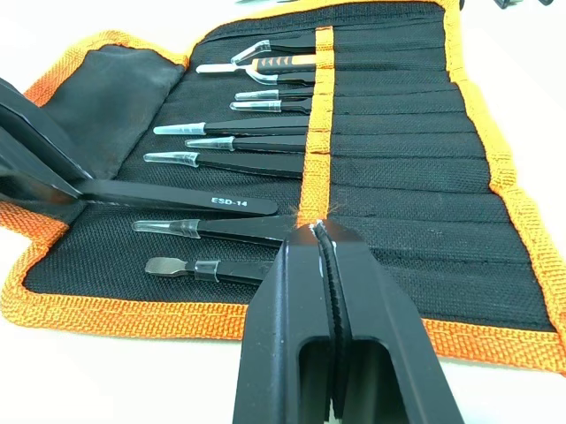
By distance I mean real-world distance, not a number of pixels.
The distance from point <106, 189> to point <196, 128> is 0.055 meters.
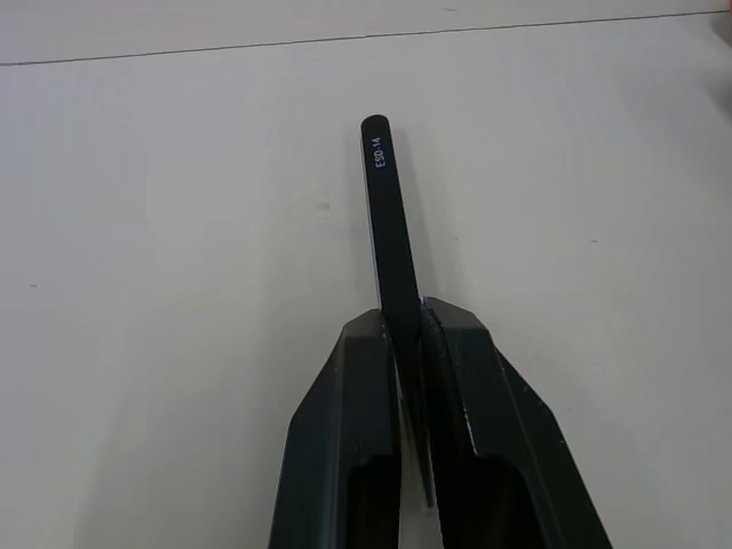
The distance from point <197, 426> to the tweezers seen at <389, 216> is 0.068 meters.
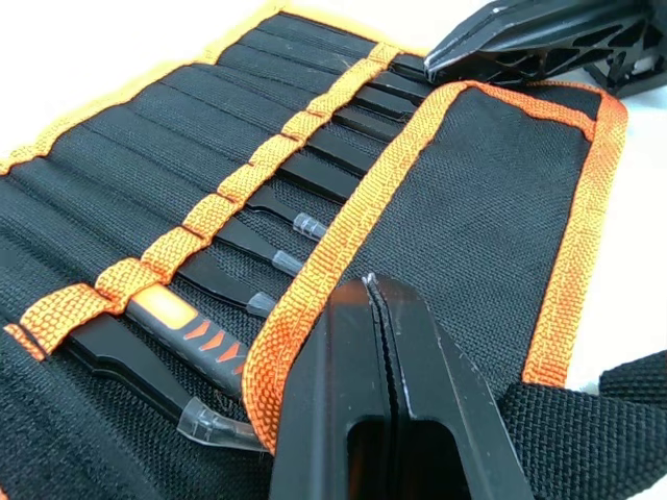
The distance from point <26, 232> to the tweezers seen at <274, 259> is 0.066 meters.
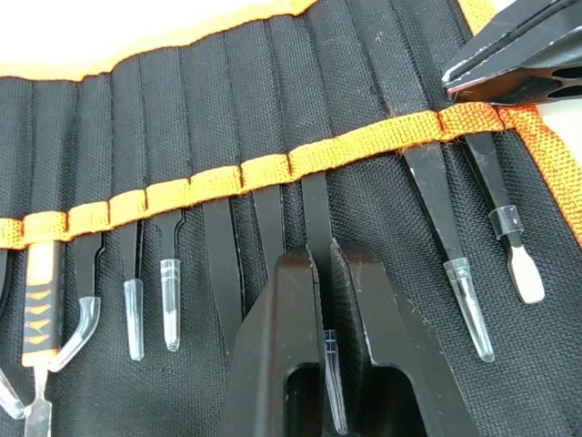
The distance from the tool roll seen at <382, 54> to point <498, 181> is 0.052 meters.
